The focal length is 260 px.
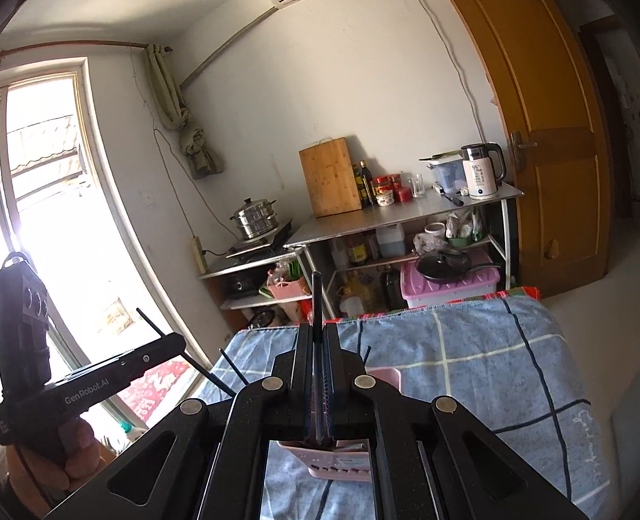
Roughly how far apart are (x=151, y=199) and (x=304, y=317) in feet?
4.104

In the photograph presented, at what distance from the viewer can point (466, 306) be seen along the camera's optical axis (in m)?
0.489

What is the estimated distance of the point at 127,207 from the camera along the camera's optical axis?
1.124 m

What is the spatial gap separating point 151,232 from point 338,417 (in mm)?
1546

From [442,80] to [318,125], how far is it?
0.821m

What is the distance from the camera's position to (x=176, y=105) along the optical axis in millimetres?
1312

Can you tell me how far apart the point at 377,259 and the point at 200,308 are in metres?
1.147

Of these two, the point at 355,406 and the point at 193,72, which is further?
the point at 193,72

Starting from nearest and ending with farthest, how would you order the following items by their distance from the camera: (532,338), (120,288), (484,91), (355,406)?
(355,406), (532,338), (484,91), (120,288)

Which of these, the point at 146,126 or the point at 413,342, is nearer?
the point at 413,342

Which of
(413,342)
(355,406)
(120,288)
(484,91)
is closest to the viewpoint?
(355,406)

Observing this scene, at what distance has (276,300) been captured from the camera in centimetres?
148.5

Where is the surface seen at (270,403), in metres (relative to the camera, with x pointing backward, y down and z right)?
(-0.070, 0.043, -0.015)

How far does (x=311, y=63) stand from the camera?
126.9cm

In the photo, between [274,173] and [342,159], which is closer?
[342,159]

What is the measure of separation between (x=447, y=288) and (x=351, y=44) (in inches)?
58.41

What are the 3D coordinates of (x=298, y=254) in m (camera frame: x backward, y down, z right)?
(-1.297, -0.027, -0.106)

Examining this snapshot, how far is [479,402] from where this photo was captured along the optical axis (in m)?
0.293

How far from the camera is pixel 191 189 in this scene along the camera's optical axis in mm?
1553

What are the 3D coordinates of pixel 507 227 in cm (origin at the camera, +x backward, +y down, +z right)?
(-98.2, -15.7, 87.5)

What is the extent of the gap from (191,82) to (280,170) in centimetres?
102.9

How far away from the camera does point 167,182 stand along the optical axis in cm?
137.4

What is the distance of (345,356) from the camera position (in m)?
0.097
